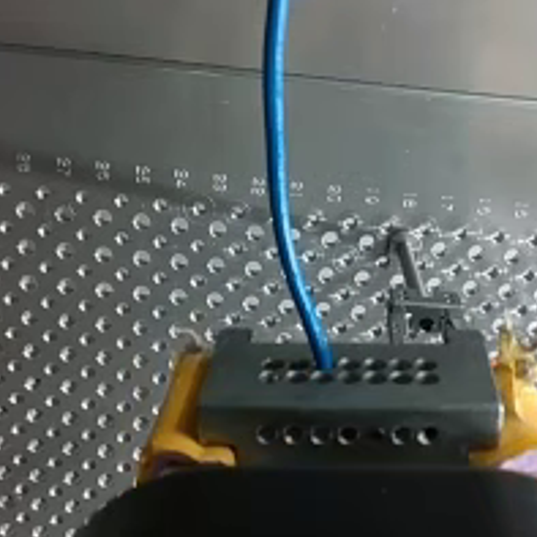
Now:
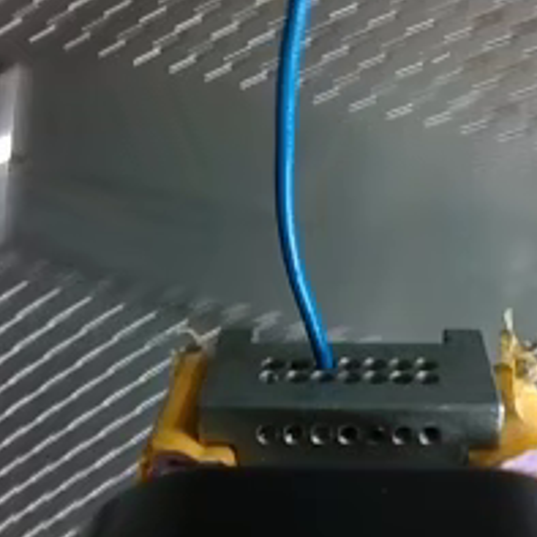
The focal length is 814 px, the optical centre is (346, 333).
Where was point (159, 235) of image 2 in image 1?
[38, 98]
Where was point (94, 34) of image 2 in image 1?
out of view
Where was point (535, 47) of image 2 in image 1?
out of view
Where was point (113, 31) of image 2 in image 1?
out of view
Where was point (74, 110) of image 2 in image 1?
out of view
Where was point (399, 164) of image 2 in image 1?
out of view
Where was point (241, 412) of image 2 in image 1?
on the gripper
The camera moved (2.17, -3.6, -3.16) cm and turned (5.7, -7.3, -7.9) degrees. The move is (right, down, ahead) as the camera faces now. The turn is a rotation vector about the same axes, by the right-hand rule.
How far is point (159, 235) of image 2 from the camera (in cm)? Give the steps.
In image 1: (38, 98)
Lens distortion: small
Without the rotation = (38, 98) rotated by (-5.7, 7.3, 7.9) degrees = (185, 160)
Parallax in y = 160 - 235 = -75 px
Pixels from centre = 160 - 333 = -173 px
Depth = (focal length * move down - pixels from centre * move ahead) / parallax = (814 * (-3.6) - (-173) * (-3.16)) / (-75) = (-2930.4 - 546.68) / (-75) = -3477.08 / (-75) = 46.4 cm
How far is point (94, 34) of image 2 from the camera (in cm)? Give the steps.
In image 1: out of view, so can't triangulate
Depth: about 44.0 cm
